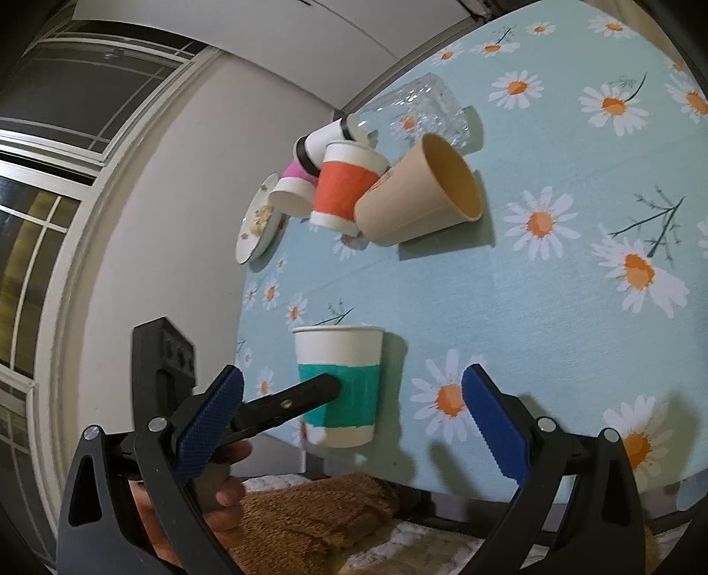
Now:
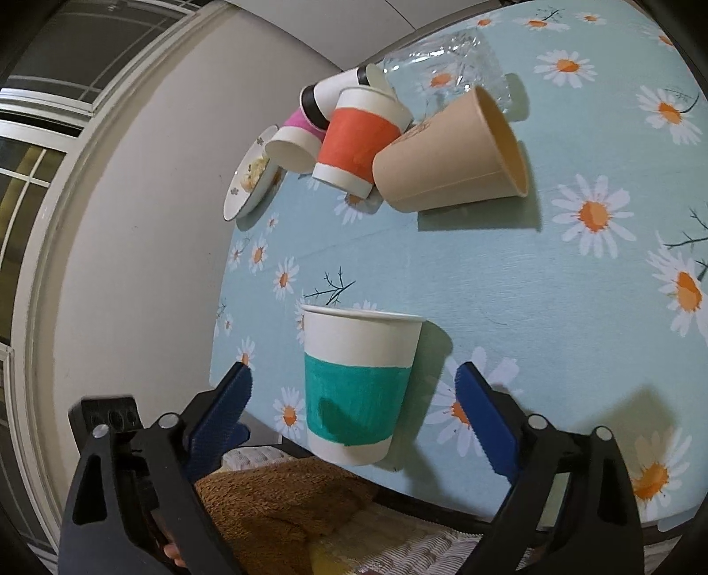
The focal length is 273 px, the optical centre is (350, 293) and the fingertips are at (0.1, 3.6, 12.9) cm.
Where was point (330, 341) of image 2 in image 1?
[313, 352]
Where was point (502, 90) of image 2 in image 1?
[458, 126]
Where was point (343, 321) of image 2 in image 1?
[320, 334]
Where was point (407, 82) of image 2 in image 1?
[384, 128]
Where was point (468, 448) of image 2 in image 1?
[453, 436]
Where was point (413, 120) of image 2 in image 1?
[389, 165]
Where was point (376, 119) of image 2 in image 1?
[357, 169]
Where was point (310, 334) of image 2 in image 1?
[300, 349]
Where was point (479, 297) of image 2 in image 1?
[450, 308]
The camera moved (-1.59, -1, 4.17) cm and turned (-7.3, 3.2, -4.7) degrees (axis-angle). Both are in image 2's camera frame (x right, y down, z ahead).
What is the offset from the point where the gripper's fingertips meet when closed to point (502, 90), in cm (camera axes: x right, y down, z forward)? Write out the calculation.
Match in image 1: (458, 126)
Lens distortion: too large to triangulate
Depth by eye ≈ 14.0 cm
Right of the camera ≈ 11.7 cm
Down from the camera ≈ -15.6 cm
Offset = (right, down, depth) − fingertips = (11.7, -15.6, 14.0) − (0.1, 3.6, 12.9) = (11.6, -19.2, 1.1) cm
Between the fingers? no
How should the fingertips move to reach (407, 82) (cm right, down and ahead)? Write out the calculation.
Match in image 1: (384, 128)
Lens distortion: too large to triangulate
Depth by eye ≈ 20.2 cm
Right of the camera ≈ 5.5 cm
Down from the camera ≈ -20.6 cm
Offset = (right, down, depth) − fingertips = (5.5, -20.6, 20.2) − (0.1, 3.6, 12.9) = (5.4, -24.2, 7.3) cm
Between the fingers? no
